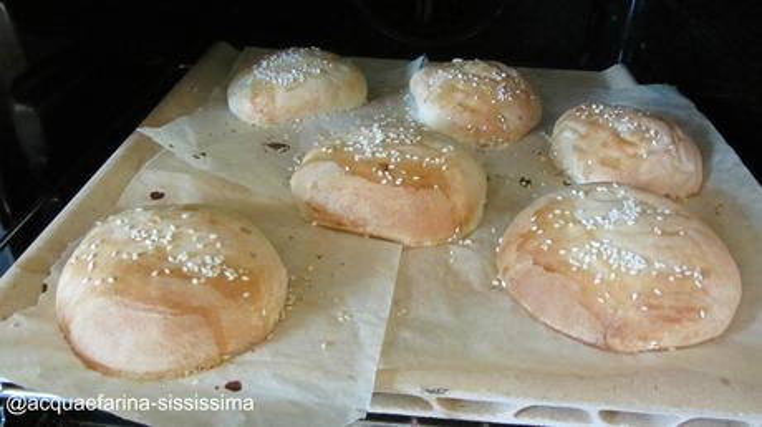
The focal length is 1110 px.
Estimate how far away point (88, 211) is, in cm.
53.5
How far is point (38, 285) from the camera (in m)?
0.486
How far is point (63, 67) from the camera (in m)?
0.539
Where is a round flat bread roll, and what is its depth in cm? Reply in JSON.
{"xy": [620, 268], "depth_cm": 48.7}
